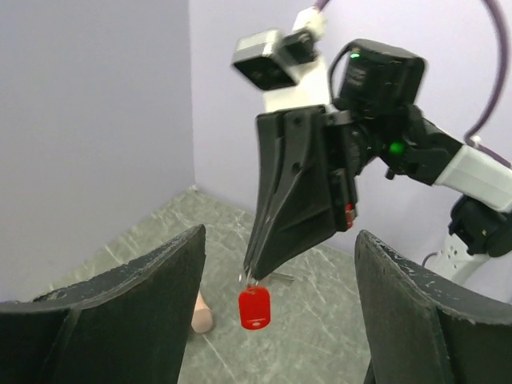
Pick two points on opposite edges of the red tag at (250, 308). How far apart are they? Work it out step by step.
Actual span ~ 2.2 cm
Opposite edges: (238, 308), (270, 308)
Span in pixels = 270 - 238 = 32 px
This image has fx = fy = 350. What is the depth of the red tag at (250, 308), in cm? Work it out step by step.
Depth = focal length * actual span / span in pixels = 350 * 2.2 / 32 = 24.1 cm
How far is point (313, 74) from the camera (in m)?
0.264
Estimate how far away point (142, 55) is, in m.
0.798
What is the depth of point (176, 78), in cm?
92.4
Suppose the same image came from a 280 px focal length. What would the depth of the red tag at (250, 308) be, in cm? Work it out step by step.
Depth = focal length * actual span / span in pixels = 280 * 2.2 / 32 = 19.2 cm
